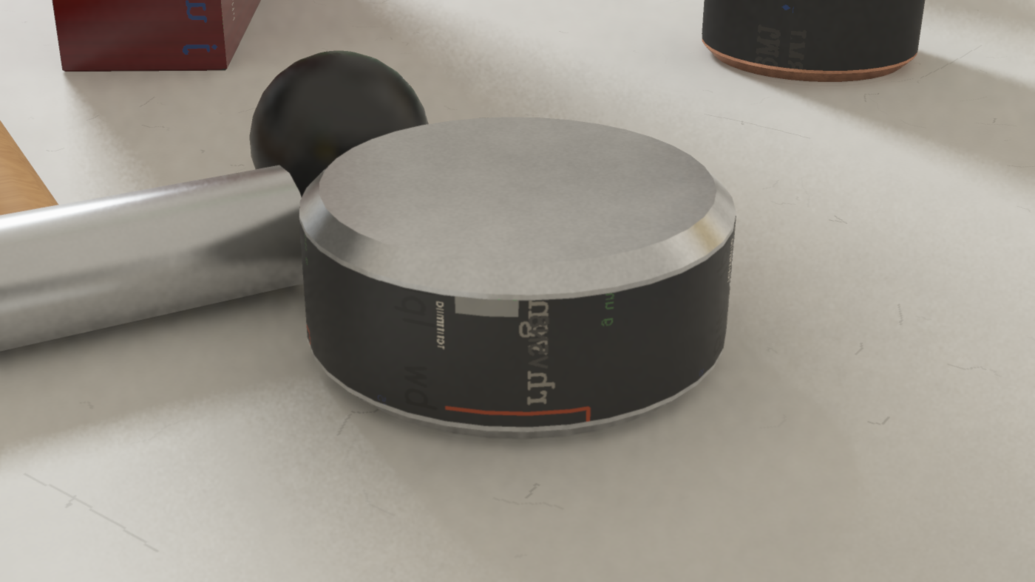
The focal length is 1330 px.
So which is further, the surface at column 160, row 379 or the can at column 517, row 275?
(A) the can at column 517, row 275 (B) the surface at column 160, row 379
(B)
Determine whether the surface at column 256, row 202 is located at a distance greater than 50 cm from the camera.
(A) Yes (B) No
(B)
What's the 3D distance the can at column 517, row 275 to the surface at column 936, row 546?
(A) 4.0 cm (B) 5.7 cm (C) 2.8 cm (D) 8.1 cm
(D)
Give me the range from the camera to the surface at column 756, row 176.
(A) 36.0 cm (B) 13.2 cm (C) 59.3 cm (D) 21.8 cm
(A)
Distance of the surface at column 160, row 379 relative to the surface at column 756, row 176?
(A) 17.4 cm (B) 81.9 cm (C) 48.9 cm (D) 29.2 cm
(A)
